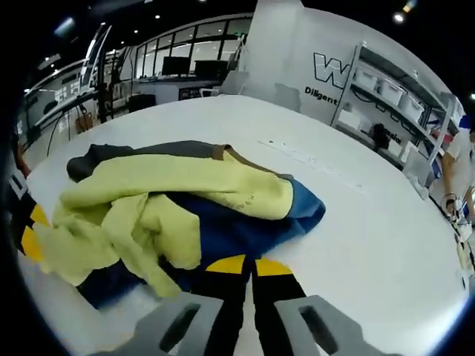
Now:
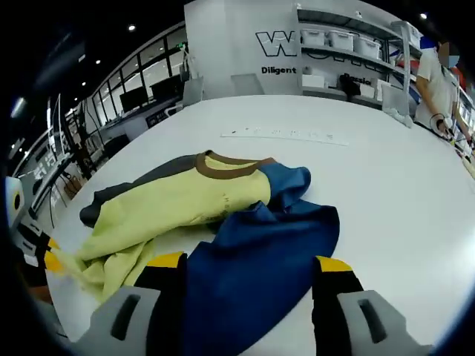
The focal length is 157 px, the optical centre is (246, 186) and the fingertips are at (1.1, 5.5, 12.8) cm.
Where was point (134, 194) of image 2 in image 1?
[135, 161]
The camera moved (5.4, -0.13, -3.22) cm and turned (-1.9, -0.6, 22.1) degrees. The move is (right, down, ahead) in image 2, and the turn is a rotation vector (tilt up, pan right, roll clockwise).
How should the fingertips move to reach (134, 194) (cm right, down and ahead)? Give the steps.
In image 1: (135, 161)
Lens distortion: too large to triangulate
Depth by eye ≈ 22.1 cm
Right of the camera ≈ -19.3 cm
Down from the camera ≈ 1.5 cm
Offset = (right, down, depth) - fingertips = (-19.3, 1.5, 22.1) - (1.1, 5.5, 12.8) = (-20.4, -4.0, 9.3) cm
Would closing now pinch that exact spot? no
